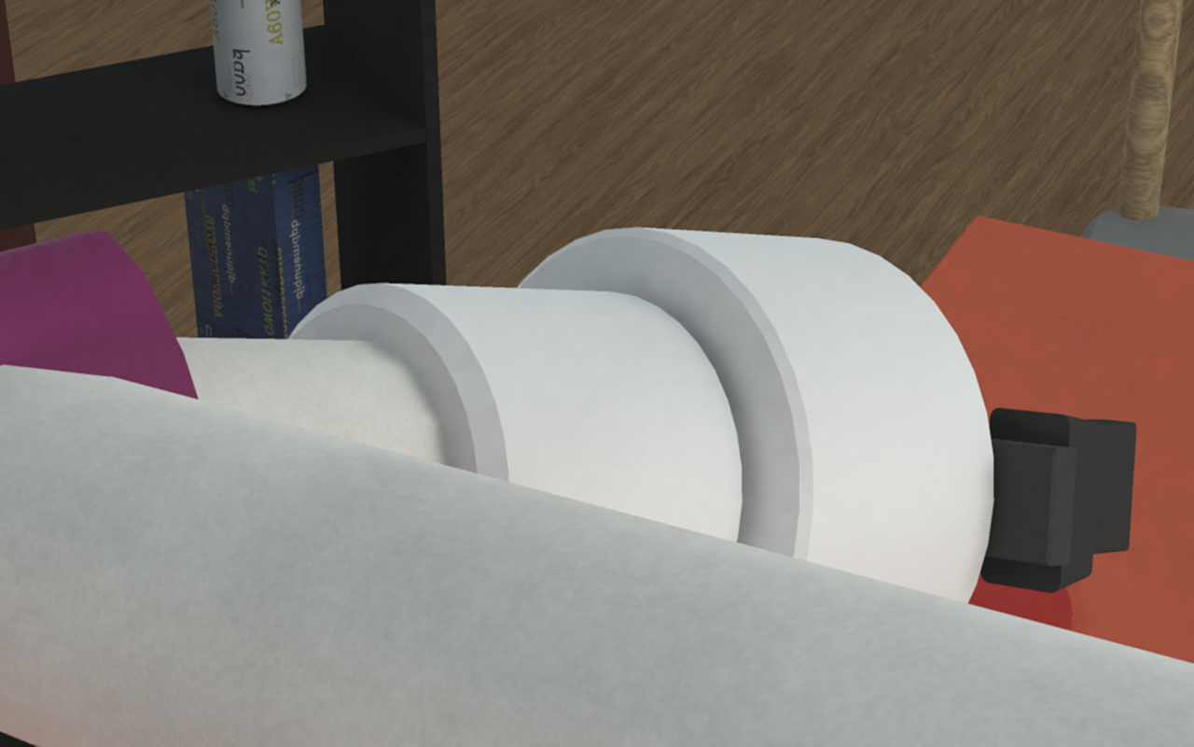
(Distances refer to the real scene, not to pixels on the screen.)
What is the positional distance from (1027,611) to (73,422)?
0.474 meters

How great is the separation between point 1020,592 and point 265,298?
0.945 m

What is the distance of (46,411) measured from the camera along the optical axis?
0.958 ft

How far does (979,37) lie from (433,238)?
176.9cm

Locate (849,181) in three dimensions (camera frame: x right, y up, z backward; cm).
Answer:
(27.8, 21.2, -285.5)

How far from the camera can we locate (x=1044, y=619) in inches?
28.32

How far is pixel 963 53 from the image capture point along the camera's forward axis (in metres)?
3.149

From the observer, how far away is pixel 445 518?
0.840ft

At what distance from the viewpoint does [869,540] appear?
0.391m

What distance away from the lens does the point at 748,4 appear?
3284mm

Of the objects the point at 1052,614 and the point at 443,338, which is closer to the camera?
the point at 443,338

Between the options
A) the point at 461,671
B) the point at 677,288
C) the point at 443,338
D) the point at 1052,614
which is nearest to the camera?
the point at 461,671

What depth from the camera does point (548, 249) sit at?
272.2 cm

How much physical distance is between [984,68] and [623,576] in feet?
9.624

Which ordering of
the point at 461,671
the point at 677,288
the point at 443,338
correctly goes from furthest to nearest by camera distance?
the point at 677,288 → the point at 443,338 → the point at 461,671

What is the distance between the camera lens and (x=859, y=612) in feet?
0.753

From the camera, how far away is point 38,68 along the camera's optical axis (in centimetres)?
312.4

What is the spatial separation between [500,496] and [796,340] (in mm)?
135

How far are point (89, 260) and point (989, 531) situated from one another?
0.523 ft

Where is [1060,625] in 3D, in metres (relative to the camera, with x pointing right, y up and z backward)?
(0.128, -0.070, -0.717)

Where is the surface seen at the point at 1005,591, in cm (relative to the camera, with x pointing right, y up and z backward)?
(11.5, -6.2, -73.1)

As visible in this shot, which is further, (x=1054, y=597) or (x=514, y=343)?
(x=1054, y=597)

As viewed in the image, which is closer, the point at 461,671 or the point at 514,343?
the point at 461,671
